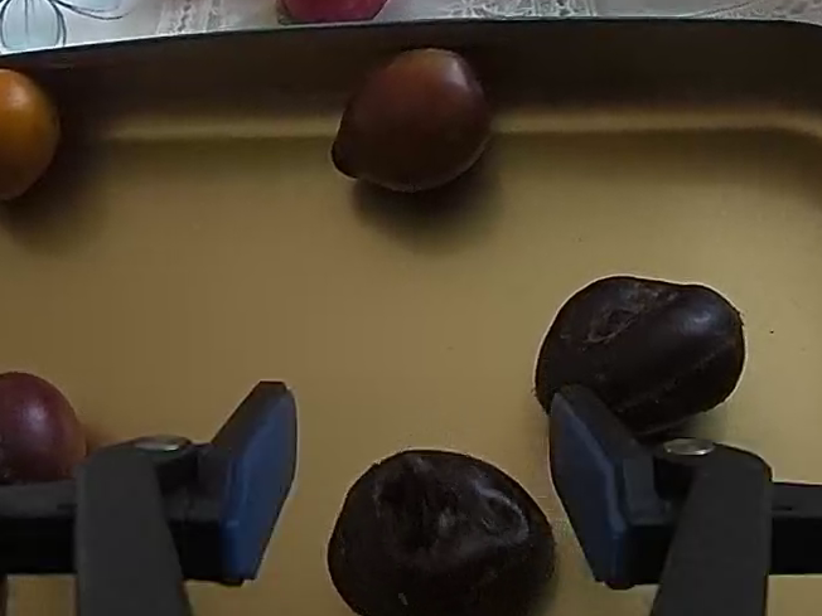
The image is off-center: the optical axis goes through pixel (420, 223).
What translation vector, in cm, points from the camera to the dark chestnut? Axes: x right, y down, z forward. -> (0.2, 7.1, 17.1)
